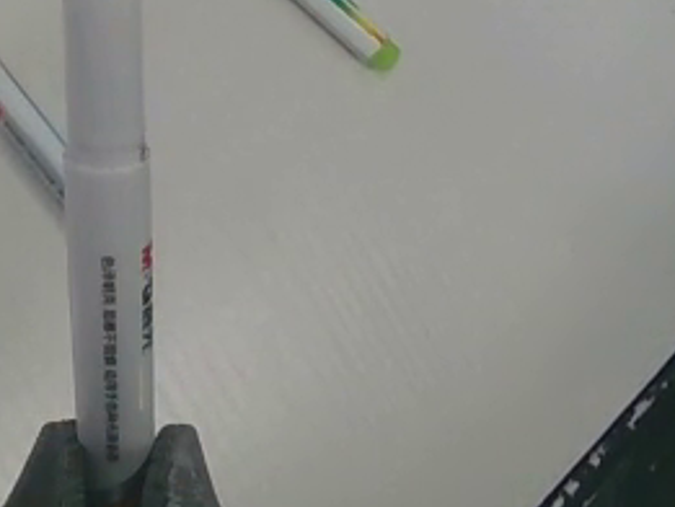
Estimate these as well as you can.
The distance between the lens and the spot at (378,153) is 12 inches.
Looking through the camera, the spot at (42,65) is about 10 inches away.
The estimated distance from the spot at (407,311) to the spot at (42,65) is 5 inches.
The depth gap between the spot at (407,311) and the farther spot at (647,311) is 3 inches.
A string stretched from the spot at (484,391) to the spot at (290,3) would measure 5 inches.
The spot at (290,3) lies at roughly 12 inches from the camera.
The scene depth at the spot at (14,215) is 9 inches.
